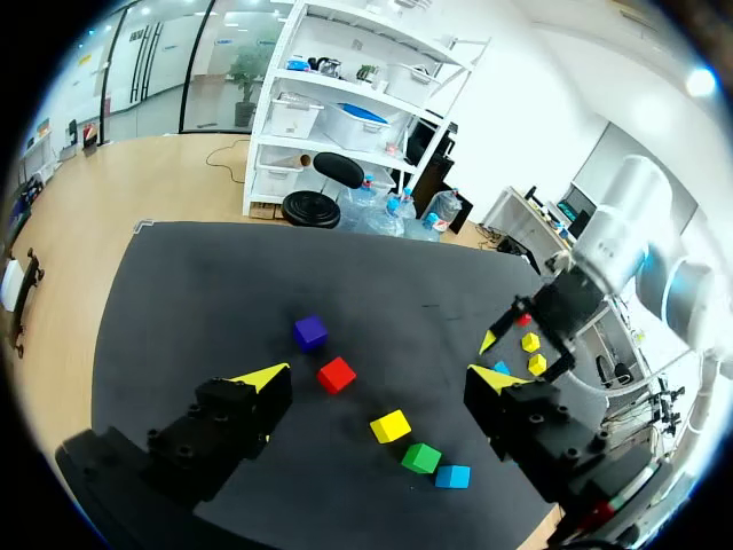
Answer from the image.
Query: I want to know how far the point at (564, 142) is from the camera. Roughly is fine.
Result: In this image, the depth of the point at (564, 142) is roughly 187cm.
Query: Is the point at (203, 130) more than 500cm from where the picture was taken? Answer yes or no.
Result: no
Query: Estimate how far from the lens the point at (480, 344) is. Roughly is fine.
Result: The range from the camera to the point at (480, 344) is 41cm.
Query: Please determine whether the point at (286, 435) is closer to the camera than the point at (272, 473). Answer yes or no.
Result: no
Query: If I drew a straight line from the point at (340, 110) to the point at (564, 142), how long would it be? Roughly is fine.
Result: Going straight from the point at (340, 110) to the point at (564, 142) covers 261cm.
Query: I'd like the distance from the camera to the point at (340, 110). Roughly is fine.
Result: In camera coordinates, the point at (340, 110) has a depth of 117cm.
